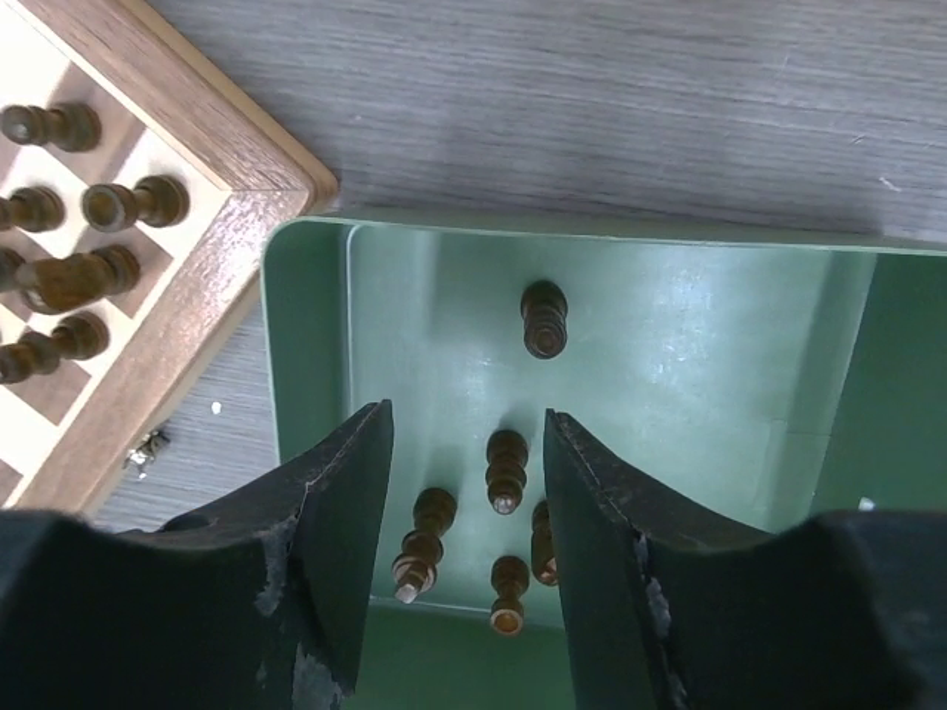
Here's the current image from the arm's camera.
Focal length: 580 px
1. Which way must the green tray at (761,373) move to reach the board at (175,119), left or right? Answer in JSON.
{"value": "left"}
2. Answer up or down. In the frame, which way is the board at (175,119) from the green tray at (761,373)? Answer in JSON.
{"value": "up"}
